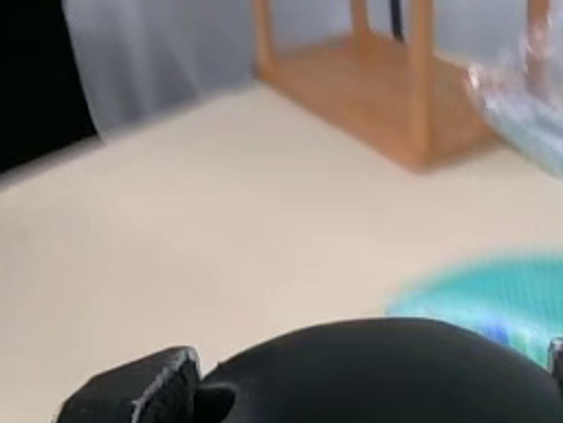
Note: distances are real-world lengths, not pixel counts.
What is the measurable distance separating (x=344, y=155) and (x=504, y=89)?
147 millimetres

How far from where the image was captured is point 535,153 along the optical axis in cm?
70.1

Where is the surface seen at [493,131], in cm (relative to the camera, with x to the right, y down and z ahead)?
(17.8, -6.6, 74.1)

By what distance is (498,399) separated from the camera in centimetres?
8.0

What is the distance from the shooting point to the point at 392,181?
71.3 cm

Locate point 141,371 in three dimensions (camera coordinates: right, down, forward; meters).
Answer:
(-0.014, 0.016, 0.086)

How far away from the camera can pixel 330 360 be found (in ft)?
0.288

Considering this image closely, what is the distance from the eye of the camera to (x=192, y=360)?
0.092 meters

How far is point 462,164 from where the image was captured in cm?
72.4

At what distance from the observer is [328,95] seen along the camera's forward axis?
854 millimetres

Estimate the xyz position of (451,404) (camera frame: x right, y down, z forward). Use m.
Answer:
(0.016, 0.018, 0.079)

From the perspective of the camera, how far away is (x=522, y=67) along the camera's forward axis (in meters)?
0.746

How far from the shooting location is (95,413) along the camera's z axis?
0.074 meters
